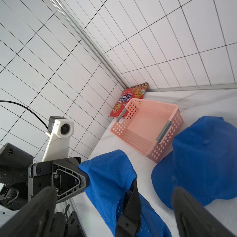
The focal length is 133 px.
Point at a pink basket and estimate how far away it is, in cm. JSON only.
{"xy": [162, 149], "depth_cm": 49.2}
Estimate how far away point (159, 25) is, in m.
0.48
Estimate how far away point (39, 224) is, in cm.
7.8
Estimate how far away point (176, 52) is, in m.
0.53
